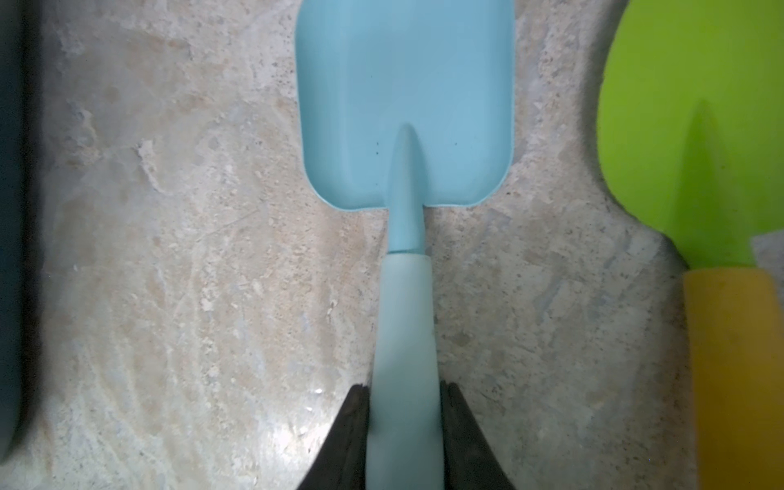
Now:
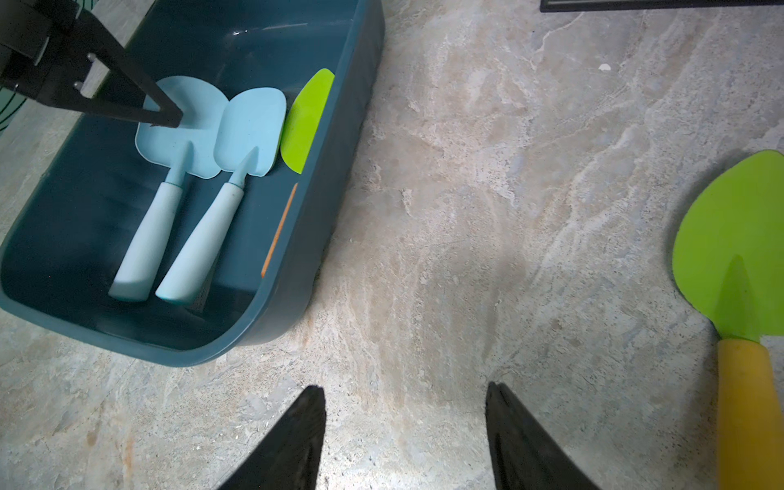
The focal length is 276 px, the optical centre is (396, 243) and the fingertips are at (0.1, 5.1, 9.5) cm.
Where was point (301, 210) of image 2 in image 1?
out of view
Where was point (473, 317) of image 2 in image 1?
[297, 345]
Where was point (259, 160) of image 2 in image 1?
out of view
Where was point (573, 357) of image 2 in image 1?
[463, 364]
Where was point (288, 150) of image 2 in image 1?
out of view
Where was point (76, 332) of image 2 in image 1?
out of view
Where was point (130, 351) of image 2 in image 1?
out of view
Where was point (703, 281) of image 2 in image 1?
[653, 171]
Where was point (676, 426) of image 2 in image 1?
[629, 429]
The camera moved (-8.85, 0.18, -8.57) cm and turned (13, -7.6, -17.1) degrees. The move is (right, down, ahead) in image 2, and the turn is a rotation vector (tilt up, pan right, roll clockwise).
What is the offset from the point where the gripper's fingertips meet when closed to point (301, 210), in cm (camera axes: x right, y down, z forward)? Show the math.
Match in image 1: out of view, so can't triangulate
Depth ~ 15.6 cm
Right of the camera ~ -5.4 cm
Down from the camera ~ -1.7 cm
From the fingertips = (right, down, depth) - fingertips = (-5.4, -1.7, 15.6) - (0.1, 5.1, 9.5) = (-5.5, -6.8, 6.1) cm
Would closing now pinch that exact spot? no
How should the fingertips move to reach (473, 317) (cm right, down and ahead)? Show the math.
Match in image 1: (297, 345)
Lens distortion: small
Corrected for the turn = (297, 345) rotated by (-13, 7.6, 17.1) degrees = (292, 384)
Disparity in x = 292 - 473 = -181 px
Pixels from centre = 292 - 396 = -104 px
Depth = (focal length * move right - pixels from centre * move ahead) / disparity = (276 * (-8.85) - (-104) * (-8.57)) / (-181) = (-2442.6 - 891.28) / (-181) = -3333.88 / (-181) = 18.4 cm
Right of the camera ~ 5.1 cm
Down from the camera ~ 4.6 cm
From the fingertips = (right, down, depth) - fingertips = (5.1, 4.6, 18.4) - (0.1, 5.1, 9.5) = (5.0, -0.5, 8.9) cm
Would closing now pinch that exact spot? no
